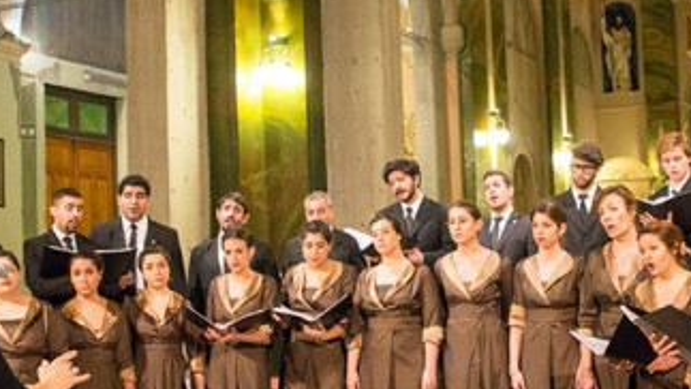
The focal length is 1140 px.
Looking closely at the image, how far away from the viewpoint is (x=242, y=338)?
614cm

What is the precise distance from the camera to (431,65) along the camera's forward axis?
537 inches

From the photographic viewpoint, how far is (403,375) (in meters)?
6.03

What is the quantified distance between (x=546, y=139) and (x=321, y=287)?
37.7 ft

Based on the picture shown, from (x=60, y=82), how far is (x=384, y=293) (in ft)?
32.7

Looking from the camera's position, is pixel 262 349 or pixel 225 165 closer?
pixel 262 349

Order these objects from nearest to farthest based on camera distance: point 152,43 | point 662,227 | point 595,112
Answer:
1. point 662,227
2. point 152,43
3. point 595,112

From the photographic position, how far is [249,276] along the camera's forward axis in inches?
248

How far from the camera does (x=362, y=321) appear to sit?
6139 millimetres

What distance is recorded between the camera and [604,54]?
69.3ft

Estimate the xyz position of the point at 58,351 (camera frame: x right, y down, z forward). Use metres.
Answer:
(-1.43, 0.79, 5.72)

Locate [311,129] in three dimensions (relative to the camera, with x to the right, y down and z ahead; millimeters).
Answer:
(-287, -550, 9651)

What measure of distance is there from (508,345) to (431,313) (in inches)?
17.3

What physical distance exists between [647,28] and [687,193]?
16.3m

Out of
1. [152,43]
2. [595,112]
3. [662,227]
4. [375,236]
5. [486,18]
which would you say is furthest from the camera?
[595,112]

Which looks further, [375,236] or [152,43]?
[152,43]

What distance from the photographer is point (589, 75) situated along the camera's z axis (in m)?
20.8

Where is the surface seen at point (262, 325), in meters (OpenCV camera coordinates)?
(-0.45, 0.72, 6.18)

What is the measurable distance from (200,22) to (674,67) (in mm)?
13358

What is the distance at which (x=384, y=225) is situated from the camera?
19.8ft

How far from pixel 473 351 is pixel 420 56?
818cm

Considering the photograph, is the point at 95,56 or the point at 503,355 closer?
the point at 503,355

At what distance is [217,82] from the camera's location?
9.59 metres
